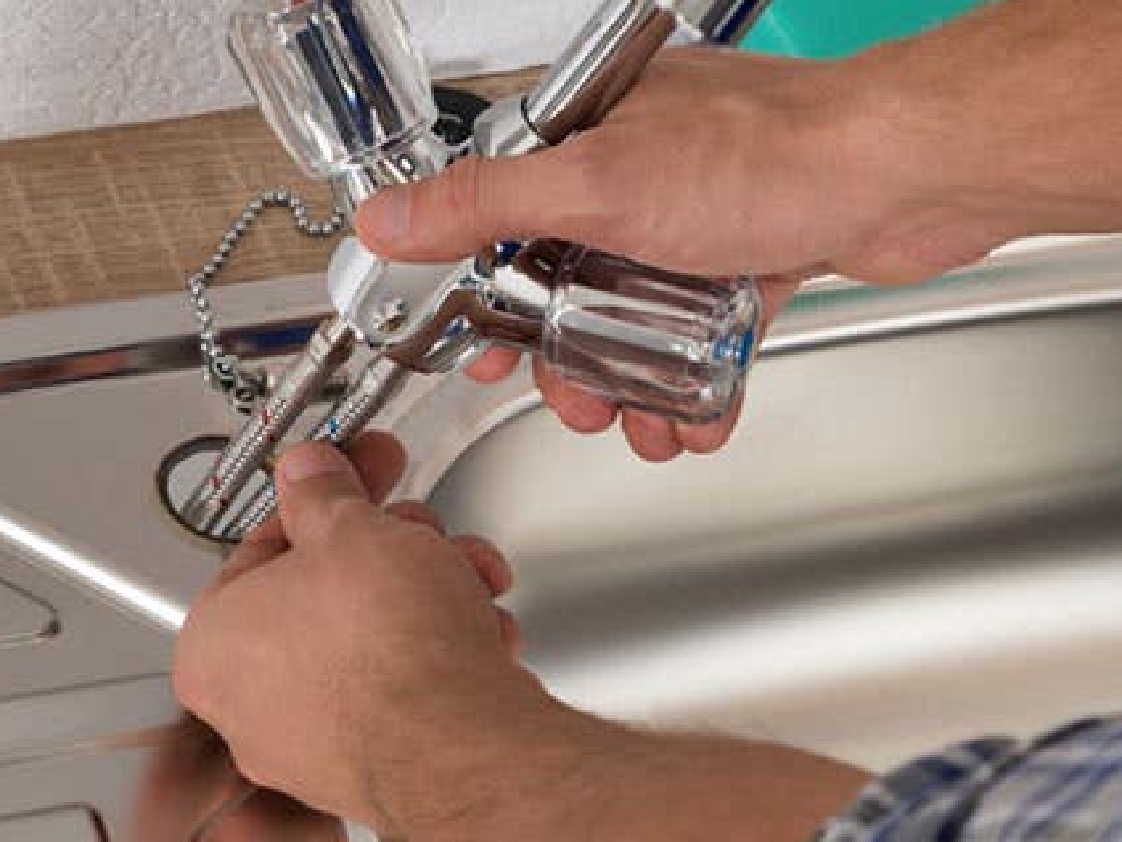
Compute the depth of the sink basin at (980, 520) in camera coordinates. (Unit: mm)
I'd estimate 1442 mm.
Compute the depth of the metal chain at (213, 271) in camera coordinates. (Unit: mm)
I'd estimate 1356 mm.
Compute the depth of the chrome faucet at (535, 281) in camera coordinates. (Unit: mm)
I'd estimate 1232 mm.
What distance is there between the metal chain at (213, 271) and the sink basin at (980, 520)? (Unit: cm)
They're about 26.2 cm apart.
